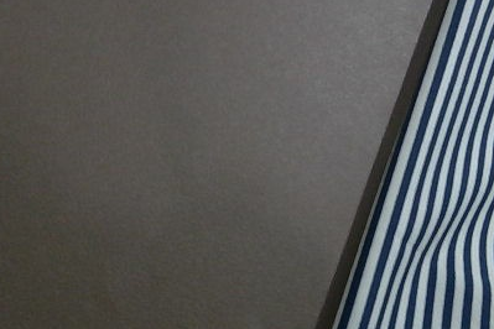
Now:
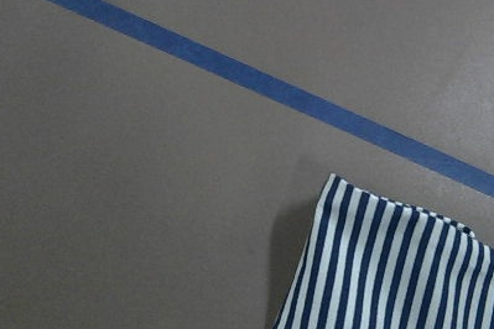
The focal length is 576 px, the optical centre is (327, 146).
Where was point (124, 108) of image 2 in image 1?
out of view
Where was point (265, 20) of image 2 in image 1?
out of view
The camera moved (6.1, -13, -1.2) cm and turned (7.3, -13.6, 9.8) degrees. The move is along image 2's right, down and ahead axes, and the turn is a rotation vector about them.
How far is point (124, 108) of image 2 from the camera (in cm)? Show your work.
Match in image 1: out of view, so can't triangulate
Depth by eye ≈ 22.7 cm
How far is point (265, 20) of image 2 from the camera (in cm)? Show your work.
Match in image 1: out of view, so can't triangulate
Depth by eye ≈ 25.5 cm
